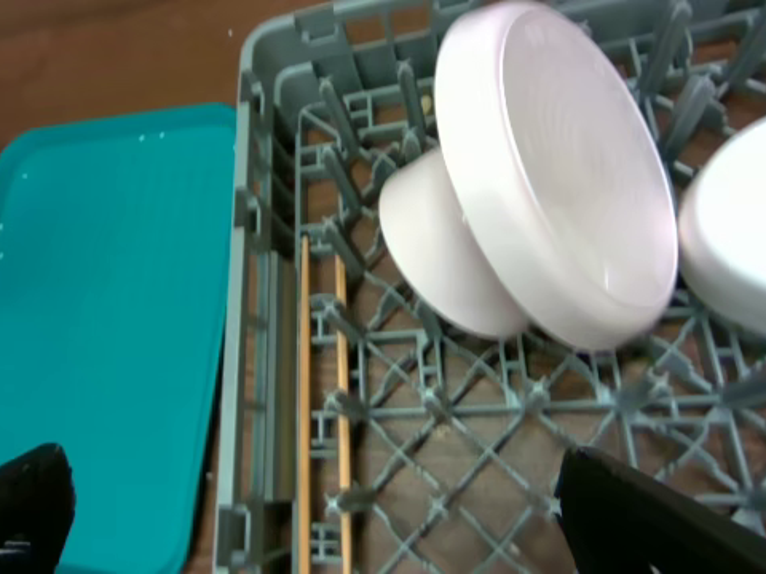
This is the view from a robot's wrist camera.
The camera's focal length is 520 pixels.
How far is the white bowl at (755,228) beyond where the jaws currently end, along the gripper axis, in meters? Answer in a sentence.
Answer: The fingertips would draw even with the white bowl at (755,228) after a forward move of 0.158m.
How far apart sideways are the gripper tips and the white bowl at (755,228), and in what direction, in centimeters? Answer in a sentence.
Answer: To line the gripper up with the white bowl at (755,228), it needs to move 20.4cm to the right.
